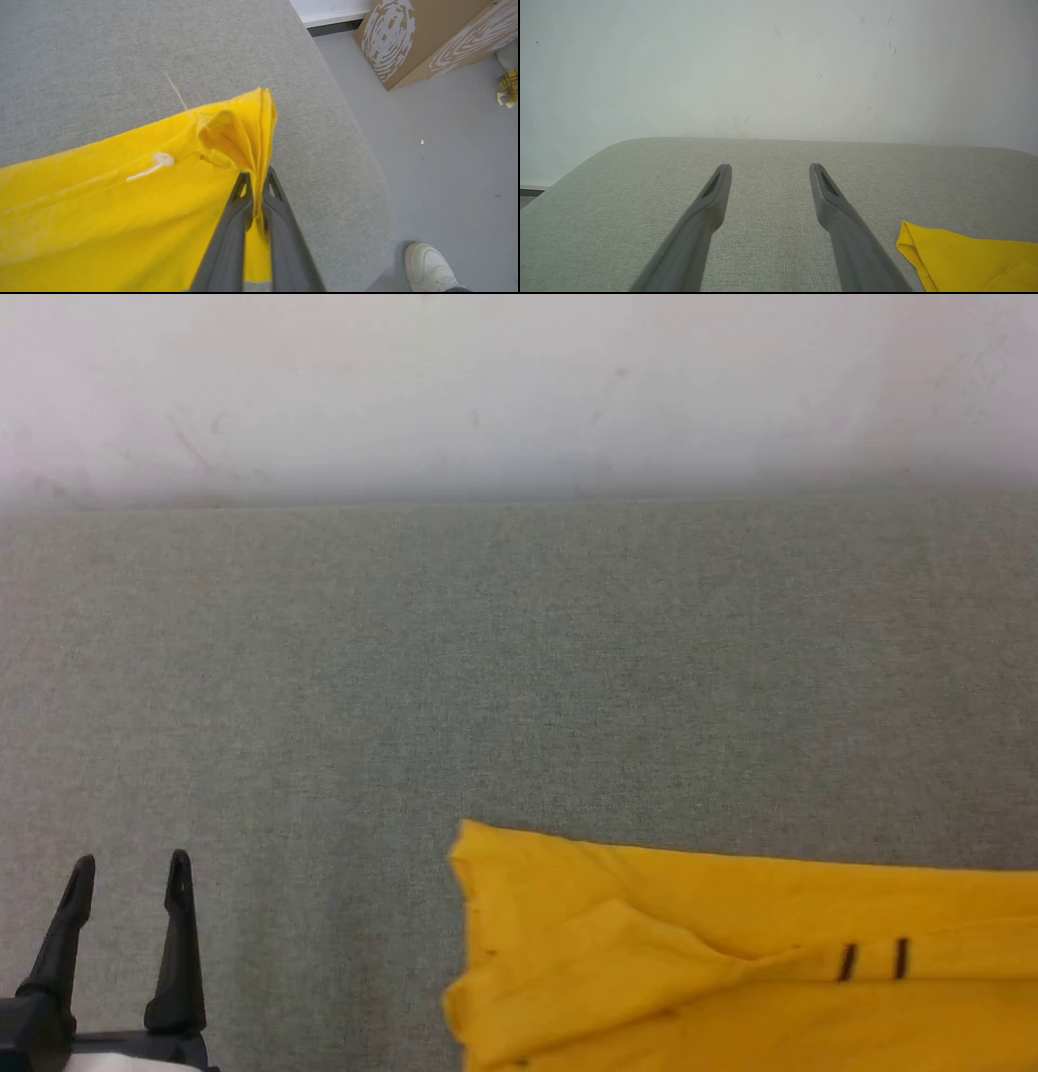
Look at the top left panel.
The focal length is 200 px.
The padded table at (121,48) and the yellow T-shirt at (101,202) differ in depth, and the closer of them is the yellow T-shirt.
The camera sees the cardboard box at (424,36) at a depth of 47.7 cm.
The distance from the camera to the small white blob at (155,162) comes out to 14.5 cm.
